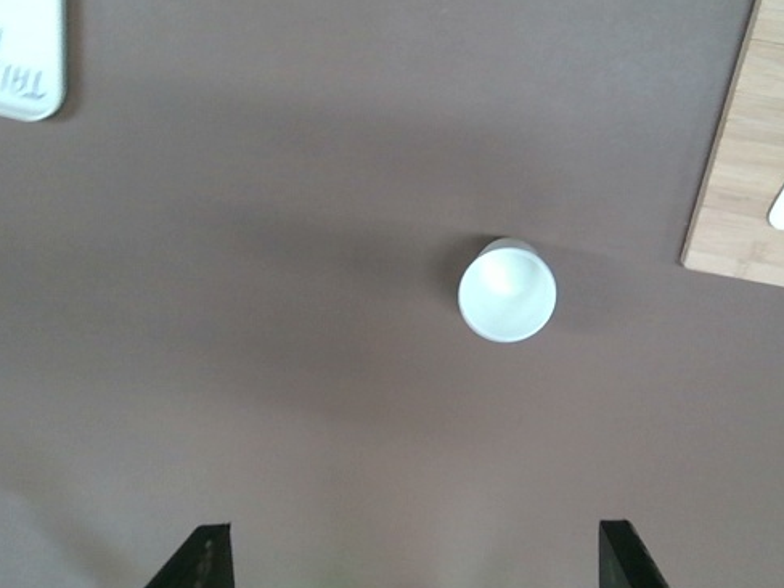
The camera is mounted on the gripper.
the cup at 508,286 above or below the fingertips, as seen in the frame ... above
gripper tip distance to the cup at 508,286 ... 35cm
